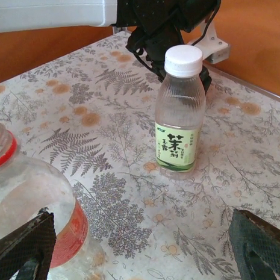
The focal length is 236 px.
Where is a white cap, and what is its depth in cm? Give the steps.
Location: (183, 60)
Endpoints: (165, 61), (201, 61)
Size in the image = 201 − 165 = 36 px
True size ≈ 3.8 cm
Depth = focal length × true size ÷ size in the image = 236 × 3.8 ÷ 36 = 24.9 cm
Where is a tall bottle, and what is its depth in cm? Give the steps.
Location: (180, 112)
Endpoints: (156, 104), (204, 111)
Size in the image = √((204 − 156)² + (111 − 104)²) = 49 px
True size ≈ 6.0 cm
Depth = focal length × true size ÷ size in the image = 236 × 6.0 ÷ 49 = 28.9 cm
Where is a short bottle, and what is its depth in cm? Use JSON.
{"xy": [16, 190], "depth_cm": 14.1}
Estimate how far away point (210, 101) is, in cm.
50.0
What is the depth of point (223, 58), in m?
0.419
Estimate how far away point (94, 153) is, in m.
0.428
